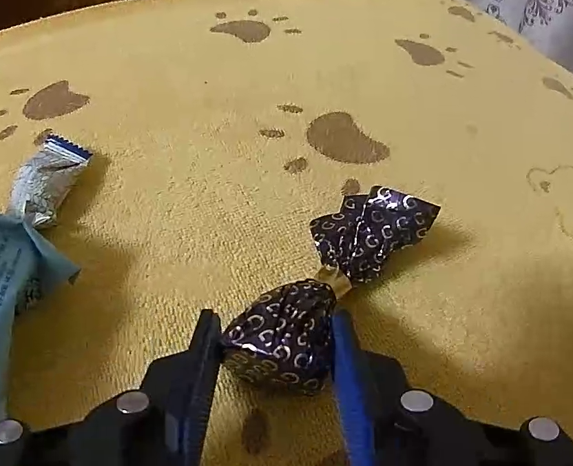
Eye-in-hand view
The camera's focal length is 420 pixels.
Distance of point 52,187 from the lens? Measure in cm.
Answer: 15.3 cm.
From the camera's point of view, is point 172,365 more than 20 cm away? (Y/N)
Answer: N.
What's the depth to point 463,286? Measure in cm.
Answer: 15.6 cm.
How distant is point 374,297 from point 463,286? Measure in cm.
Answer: 3.8 cm.
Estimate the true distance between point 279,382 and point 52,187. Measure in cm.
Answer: 11.7 cm.
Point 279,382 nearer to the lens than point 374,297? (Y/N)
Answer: Y.
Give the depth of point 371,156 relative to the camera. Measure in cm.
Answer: 20.1 cm.
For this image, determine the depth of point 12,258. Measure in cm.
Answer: 11.0 cm.
